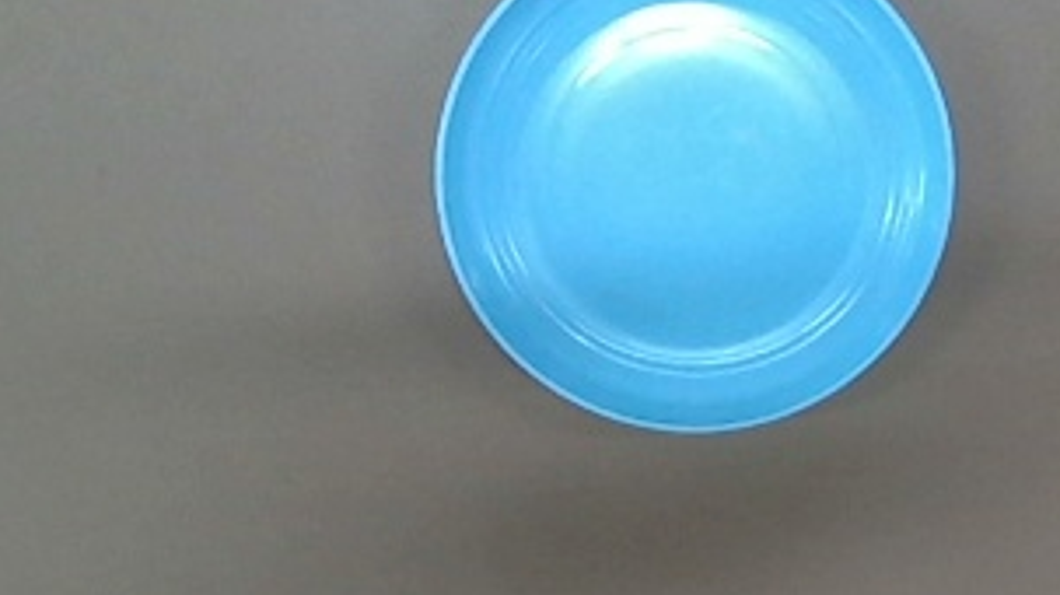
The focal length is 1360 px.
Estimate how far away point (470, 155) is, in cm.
51.8
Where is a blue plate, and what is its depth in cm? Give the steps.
Position in the image: (697, 173)
Opposite edges: (439, 173), (953, 173)
Apparent span = 953 - 439 = 514 px
Physical span: about 19.7 cm
Distance = focal length * physical span / apparent span = 1360 * 19.7 / 514 = 52.1 cm
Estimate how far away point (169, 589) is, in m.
0.566
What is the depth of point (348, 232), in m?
0.539
